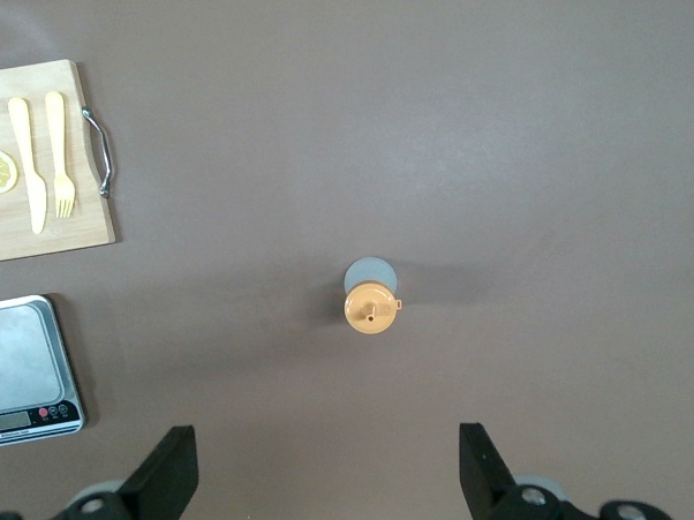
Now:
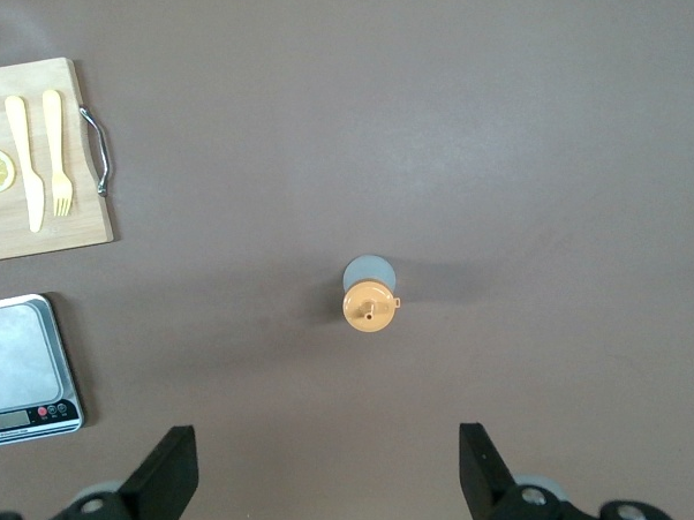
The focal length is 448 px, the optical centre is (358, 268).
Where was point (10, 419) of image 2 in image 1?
[11, 420]
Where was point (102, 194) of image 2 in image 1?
[104, 195]
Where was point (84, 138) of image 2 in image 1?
[87, 140]
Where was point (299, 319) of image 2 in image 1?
[300, 321]
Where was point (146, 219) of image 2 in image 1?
[148, 221]
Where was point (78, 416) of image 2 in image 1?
[79, 417]
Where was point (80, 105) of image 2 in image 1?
[82, 107]
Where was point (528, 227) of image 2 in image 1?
[529, 230]
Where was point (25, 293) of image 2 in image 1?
[27, 294]
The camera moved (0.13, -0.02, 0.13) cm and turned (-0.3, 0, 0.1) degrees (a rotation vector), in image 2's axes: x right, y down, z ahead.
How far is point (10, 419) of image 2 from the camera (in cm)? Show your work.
In image 1: (11, 420)
Lens distortion: small
With the camera's turn undone = (11, 420) rotated by (0.3, 0, -0.1) degrees = (12, 418)
Shift in x = 12 - 10 = 2 px, too small to triangulate
Depth: about 62.6 cm
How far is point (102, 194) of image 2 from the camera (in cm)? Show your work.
In image 1: (104, 195)
Lens distortion: small
With the camera's turn undone = (104, 195) rotated by (0.3, 0, -0.1) degrees = (104, 193)
Shift in x = 104 - 102 = 2 px, too small to triangulate
Depth: about 59.3 cm
